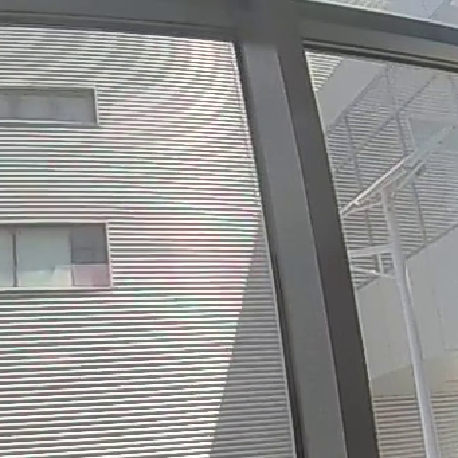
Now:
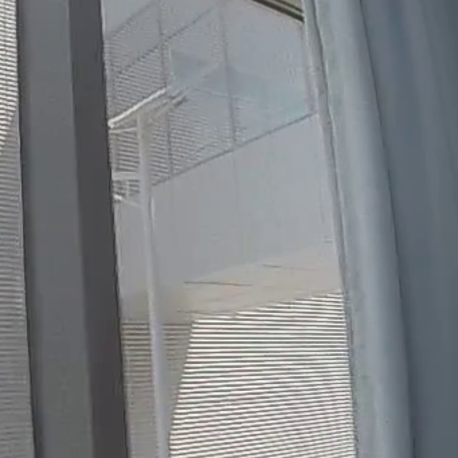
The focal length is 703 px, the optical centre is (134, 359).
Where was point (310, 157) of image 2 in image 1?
out of view
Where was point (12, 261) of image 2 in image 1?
[271, 330]
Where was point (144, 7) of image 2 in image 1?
[356, 98]
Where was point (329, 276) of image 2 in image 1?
out of view
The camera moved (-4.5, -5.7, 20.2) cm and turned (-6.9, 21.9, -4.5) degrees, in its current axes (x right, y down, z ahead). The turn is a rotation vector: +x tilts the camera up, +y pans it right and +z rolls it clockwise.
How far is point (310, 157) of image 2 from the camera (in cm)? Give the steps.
Same point in image 1: out of view, so can't triangulate
Estimated depth ≈ 148.9 cm
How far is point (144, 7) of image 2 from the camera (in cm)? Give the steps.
Same point in image 1: (356, 98)
Lens distortion: too large to triangulate
Estimated depth ≈ 127.0 cm
